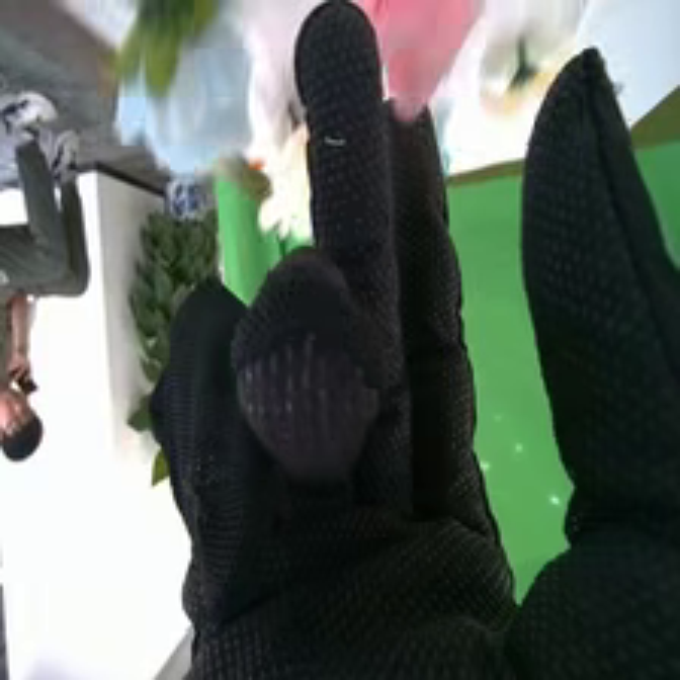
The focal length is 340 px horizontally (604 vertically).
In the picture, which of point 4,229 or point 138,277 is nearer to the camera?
point 4,229

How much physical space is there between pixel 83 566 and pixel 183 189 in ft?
5.901

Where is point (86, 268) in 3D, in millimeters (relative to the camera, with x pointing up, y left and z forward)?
(238, 1582, 2093)

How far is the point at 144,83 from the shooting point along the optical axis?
10.6 cm

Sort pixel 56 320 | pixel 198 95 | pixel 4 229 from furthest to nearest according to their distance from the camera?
1. pixel 56 320
2. pixel 4 229
3. pixel 198 95

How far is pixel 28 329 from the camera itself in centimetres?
210.5

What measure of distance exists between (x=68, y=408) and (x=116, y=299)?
0.588 metres

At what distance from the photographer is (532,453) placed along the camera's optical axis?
3.713 feet

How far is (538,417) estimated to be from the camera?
112.3cm

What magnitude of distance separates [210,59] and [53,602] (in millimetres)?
3551

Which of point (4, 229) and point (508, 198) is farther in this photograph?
point (4, 229)

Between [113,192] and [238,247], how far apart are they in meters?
1.813

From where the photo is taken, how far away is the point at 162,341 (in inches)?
107.89

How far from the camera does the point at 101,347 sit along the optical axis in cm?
255.4

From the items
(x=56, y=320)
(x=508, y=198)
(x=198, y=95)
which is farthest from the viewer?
(x=56, y=320)

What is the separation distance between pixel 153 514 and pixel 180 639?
83.1 centimetres

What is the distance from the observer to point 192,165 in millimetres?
120

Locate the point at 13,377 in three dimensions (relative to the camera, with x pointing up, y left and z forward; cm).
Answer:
(-13.6, 196.4, 202.8)

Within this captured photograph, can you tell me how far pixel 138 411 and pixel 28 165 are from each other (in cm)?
124.9

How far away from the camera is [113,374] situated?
260.6cm

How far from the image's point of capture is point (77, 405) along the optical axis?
257.4 cm

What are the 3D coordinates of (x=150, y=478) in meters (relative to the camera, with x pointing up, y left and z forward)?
(-0.669, 1.630, 2.878)

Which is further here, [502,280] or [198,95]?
[502,280]
